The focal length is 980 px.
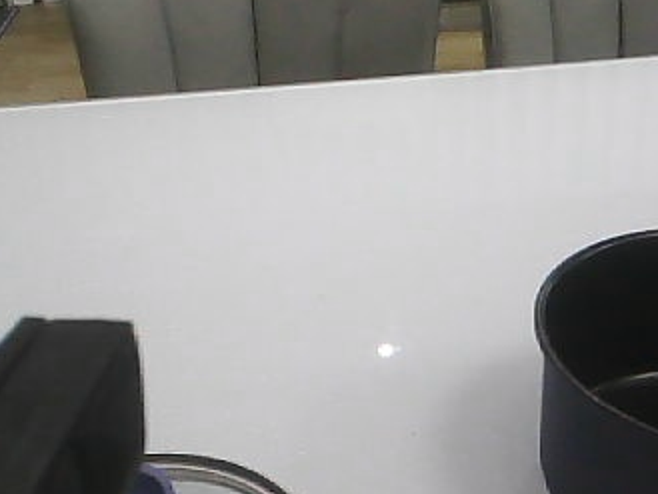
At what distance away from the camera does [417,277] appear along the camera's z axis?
622mm

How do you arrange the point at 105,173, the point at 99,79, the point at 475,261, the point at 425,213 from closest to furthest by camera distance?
the point at 475,261
the point at 425,213
the point at 105,173
the point at 99,79

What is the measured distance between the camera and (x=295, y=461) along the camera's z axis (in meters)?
0.48

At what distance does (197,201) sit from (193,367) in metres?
0.21

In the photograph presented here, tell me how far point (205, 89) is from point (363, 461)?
3.015 ft

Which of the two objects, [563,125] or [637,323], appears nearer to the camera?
[637,323]

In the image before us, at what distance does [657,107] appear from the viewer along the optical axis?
0.85 meters

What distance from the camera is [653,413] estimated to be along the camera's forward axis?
48.7cm

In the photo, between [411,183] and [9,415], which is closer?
[9,415]

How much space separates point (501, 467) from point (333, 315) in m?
0.16

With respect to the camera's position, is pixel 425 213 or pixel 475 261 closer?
pixel 475 261

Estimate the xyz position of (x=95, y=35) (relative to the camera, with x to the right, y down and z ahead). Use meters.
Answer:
(-0.275, -0.252, 1.193)

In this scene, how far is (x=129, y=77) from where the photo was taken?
123.5 centimetres

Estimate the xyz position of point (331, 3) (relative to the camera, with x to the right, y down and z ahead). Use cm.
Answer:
(0.2, -32.8, 131.5)

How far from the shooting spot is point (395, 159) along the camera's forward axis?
0.78 meters

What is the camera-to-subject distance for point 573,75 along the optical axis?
3.052ft

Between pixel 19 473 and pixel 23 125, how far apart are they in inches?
32.51

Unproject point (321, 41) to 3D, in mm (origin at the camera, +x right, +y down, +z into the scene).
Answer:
(-12, -280, 1332)

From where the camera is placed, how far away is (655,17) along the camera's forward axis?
4.529 ft

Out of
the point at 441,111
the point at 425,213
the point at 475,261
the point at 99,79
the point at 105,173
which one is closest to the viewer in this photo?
the point at 475,261

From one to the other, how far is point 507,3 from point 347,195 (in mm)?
629

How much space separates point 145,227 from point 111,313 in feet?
0.36

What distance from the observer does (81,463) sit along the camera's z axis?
100mm
